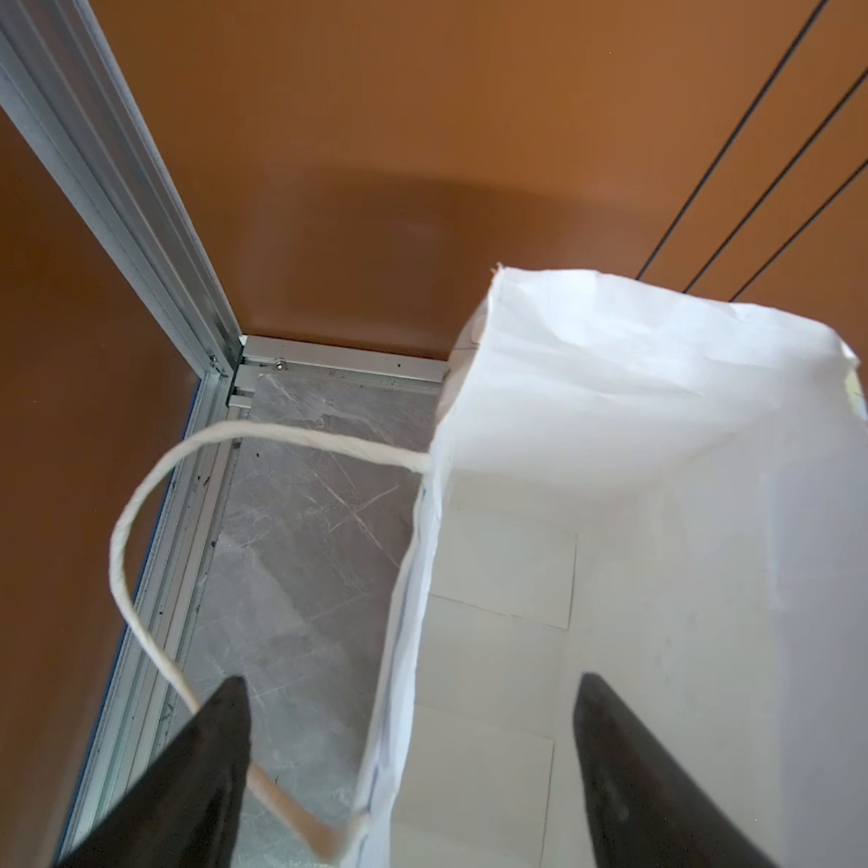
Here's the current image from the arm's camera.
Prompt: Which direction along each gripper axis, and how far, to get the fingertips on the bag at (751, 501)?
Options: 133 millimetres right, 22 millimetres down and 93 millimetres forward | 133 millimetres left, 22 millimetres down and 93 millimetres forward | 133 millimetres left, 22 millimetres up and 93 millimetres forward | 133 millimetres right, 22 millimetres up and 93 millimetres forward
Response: 133 millimetres right, 22 millimetres down and 93 millimetres forward

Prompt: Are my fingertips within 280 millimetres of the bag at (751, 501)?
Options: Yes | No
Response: Yes

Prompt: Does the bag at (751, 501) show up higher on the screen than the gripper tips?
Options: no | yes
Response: yes

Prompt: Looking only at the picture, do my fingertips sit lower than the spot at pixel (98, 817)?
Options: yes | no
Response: no

